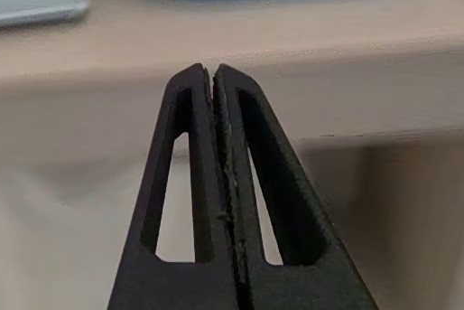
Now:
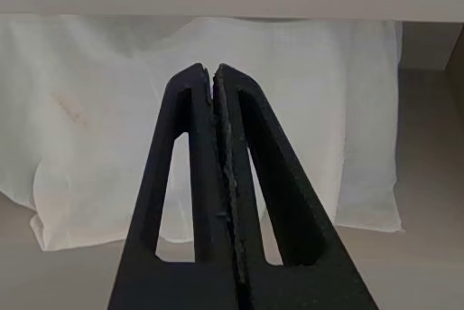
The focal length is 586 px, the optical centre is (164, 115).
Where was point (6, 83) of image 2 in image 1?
out of view
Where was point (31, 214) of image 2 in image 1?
out of view
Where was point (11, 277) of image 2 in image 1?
out of view
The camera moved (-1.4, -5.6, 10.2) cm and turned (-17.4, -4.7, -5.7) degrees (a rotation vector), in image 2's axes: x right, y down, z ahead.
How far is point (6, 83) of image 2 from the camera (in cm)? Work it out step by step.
In image 1: out of view, so can't triangulate
Depth: about 67.1 cm
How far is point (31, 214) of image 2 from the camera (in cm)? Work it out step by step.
In image 1: out of view, so can't triangulate
Depth: about 80.8 cm
